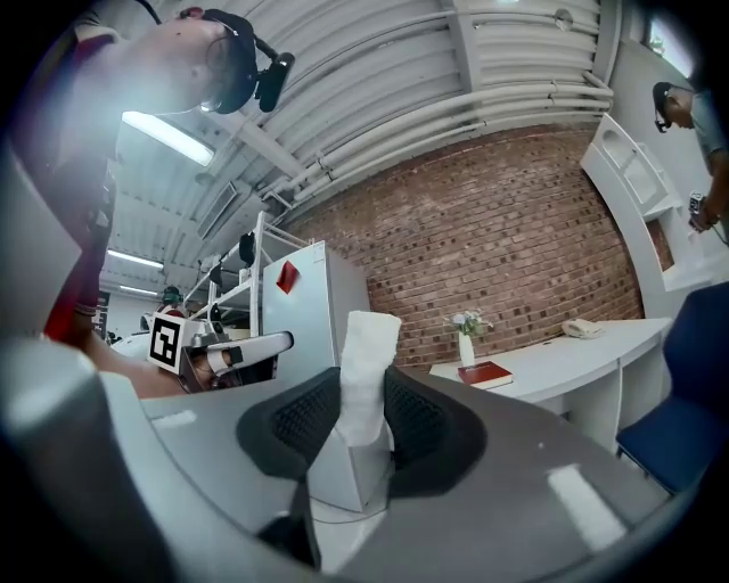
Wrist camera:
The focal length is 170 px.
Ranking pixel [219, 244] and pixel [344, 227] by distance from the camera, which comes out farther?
Pixel [219, 244]
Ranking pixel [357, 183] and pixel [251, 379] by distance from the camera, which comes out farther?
Pixel [357, 183]
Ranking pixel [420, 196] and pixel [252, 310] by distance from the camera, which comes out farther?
Pixel [420, 196]
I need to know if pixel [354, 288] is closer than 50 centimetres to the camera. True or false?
False
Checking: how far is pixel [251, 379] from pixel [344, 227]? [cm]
162 centimetres
